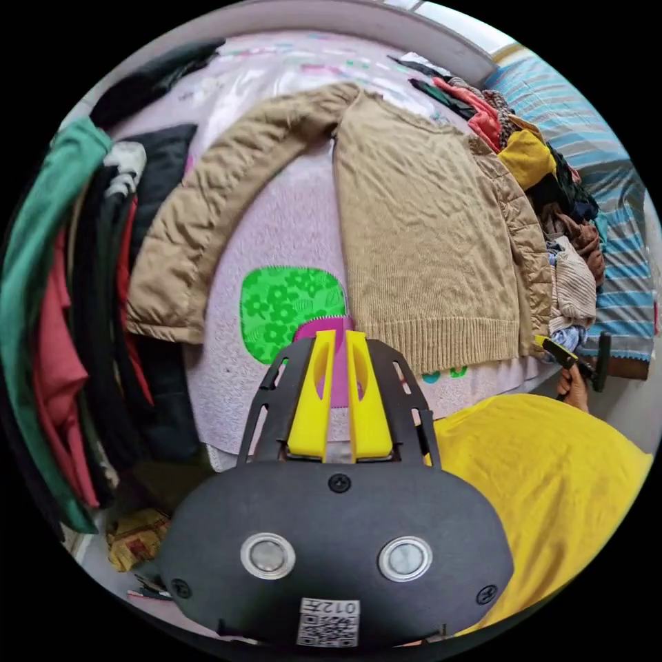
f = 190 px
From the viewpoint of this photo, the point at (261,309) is 22.0 cm away.
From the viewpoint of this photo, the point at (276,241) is 22.1 cm away.
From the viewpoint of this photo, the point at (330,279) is 24.7 cm away.
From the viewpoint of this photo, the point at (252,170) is 19.9 cm away.
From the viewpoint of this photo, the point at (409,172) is 26.9 cm away.
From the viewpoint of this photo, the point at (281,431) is 6.6 cm away.
